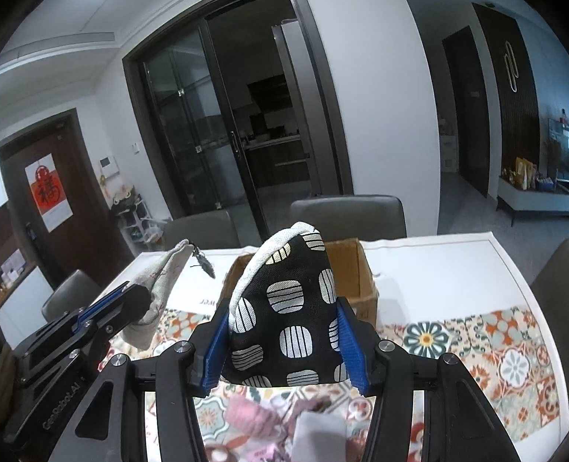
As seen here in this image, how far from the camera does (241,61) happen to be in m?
2.819

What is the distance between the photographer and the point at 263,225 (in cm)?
185.8

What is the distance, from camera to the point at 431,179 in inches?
46.83

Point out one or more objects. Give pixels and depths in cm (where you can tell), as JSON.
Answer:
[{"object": "table", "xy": [447, 261], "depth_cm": 46.3}, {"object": "box", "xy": [358, 276]}, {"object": "patterned tile runner", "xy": [502, 343]}]

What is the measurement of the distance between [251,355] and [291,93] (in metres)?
1.658

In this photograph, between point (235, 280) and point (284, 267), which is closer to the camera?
point (284, 267)

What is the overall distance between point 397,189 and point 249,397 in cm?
136.8

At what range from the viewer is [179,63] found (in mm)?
1256

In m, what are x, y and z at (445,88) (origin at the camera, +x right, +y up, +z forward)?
(2.274, 2.063, 2.152)

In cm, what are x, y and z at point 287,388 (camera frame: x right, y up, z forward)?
(0.5, -26.2, 31.4)

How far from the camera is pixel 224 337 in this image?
86mm

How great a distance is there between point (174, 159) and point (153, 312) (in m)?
1.936

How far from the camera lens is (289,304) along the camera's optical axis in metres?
0.097

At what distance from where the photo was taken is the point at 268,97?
315.7cm

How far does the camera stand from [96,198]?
62.94 inches

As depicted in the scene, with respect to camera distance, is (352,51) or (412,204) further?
(412,204)

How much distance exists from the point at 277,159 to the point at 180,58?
2.276 meters

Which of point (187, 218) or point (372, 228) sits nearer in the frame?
point (372, 228)
